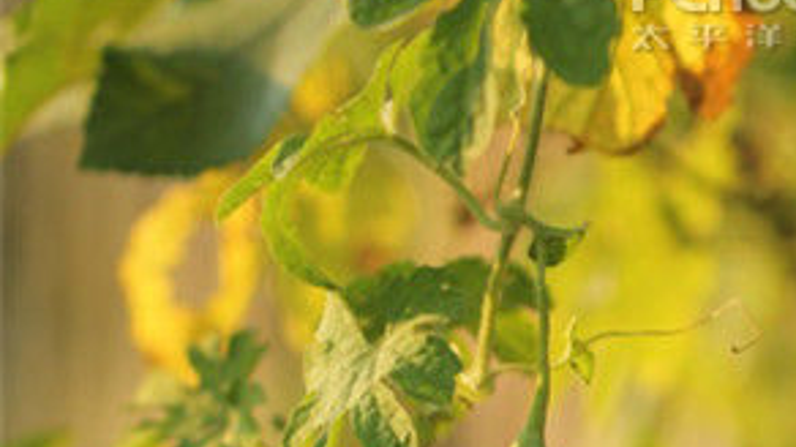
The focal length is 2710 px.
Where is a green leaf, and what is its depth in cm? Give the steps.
Pixel: (314, 170)
Opposite edges: (268, 246), (393, 50)
Size in pixels = sqrt((393 - 268)^2 + (246 - 50)^2) = 232 px
Actual size ≈ 6.3 cm
Depth = focal length * actual size / size in pixels = 2710 * 6.3 / 232 = 73.6 cm
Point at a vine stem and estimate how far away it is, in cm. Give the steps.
Pixel: (511, 230)
Opposite edges: (475, 385), (546, 72)
Size in pixels = sqrt((546 - 475)^2 + (385 - 72)^2) = 321 px
Actual size ≈ 8.7 cm
Depth = focal length * actual size / size in pixels = 2710 * 8.7 / 321 = 73.4 cm
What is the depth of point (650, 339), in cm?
107.9
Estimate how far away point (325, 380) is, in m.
0.72
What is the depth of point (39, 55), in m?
0.95
